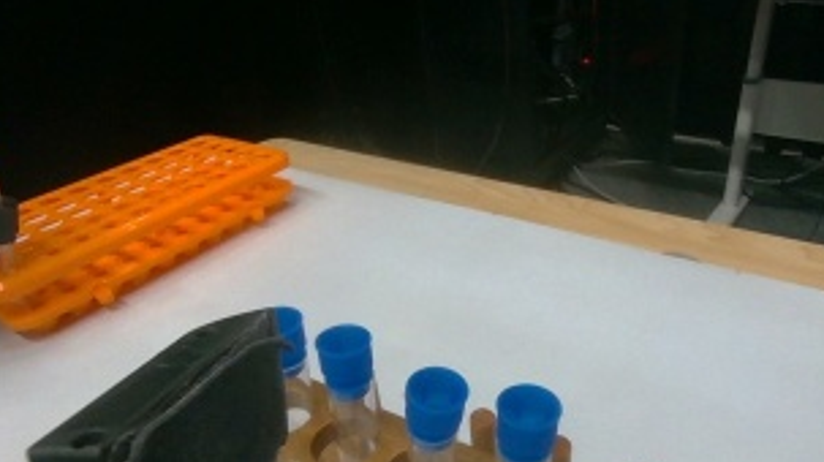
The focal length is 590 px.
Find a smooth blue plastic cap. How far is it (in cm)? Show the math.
Position in the image: (344, 341)
Edges: (344, 324), (344, 398)
Size in pixels = 398 − 324 = 74 px
Actual size ≈ 2.2 cm
Depth = focal length × actual size / size in pixels = 590 × 2.2 / 74 = 17.5 cm
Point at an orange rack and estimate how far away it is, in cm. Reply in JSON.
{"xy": [115, 226], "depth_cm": 42.6}
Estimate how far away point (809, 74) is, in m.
1.69
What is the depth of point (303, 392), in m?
0.20
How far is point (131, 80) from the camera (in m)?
1.22
